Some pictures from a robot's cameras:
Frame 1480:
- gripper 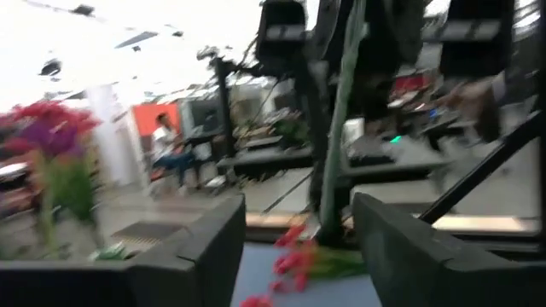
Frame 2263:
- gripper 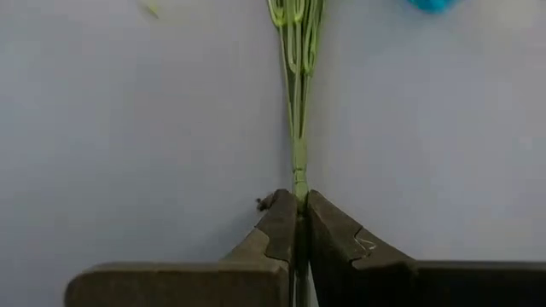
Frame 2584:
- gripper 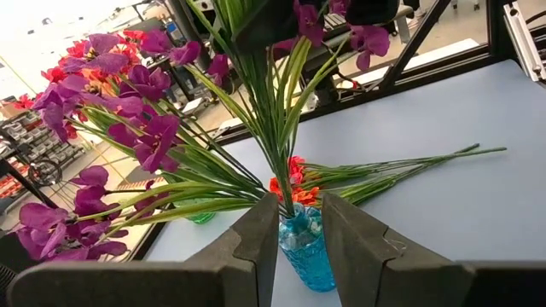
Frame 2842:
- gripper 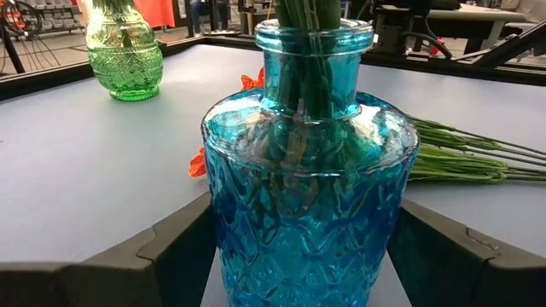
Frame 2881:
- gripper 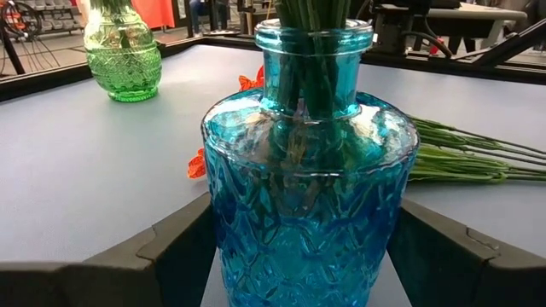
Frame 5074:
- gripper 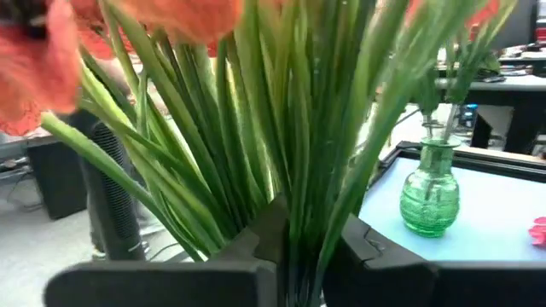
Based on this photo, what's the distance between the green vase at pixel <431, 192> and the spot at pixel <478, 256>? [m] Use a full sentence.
The vector from the green vase at pixel <431, 192> to the spot at pixel <478, 256> has a length of 0.09 meters.
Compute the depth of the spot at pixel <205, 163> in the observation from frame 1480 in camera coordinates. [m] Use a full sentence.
The distance from the camera to the spot at pixel <205, 163> in the observation from frame 1480 is 4.58 meters.
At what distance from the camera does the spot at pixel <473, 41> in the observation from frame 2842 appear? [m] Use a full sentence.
In camera coordinates, the spot at pixel <473, 41> in the observation from frame 2842 has a depth of 0.78 meters.
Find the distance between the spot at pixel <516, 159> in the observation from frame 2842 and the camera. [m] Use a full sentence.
Measured from the camera, the spot at pixel <516, 159> in the observation from frame 2842 is 0.21 meters away.
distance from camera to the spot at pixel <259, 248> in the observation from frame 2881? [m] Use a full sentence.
In camera coordinates, the spot at pixel <259, 248> in the observation from frame 2881 has a depth of 0.08 meters.
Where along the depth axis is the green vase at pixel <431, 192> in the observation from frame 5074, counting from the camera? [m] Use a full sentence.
By my estimate, the green vase at pixel <431, 192> in the observation from frame 5074 is 0.36 meters from the camera.
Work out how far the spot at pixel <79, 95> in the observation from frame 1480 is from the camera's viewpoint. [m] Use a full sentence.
The camera sees the spot at pixel <79, 95> in the observation from frame 1480 at a depth of 4.79 meters.
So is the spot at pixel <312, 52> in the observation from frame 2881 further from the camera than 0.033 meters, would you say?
yep
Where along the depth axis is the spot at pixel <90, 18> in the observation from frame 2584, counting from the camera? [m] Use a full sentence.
The spot at pixel <90, 18> in the observation from frame 2584 is at a depth of 3.90 meters.
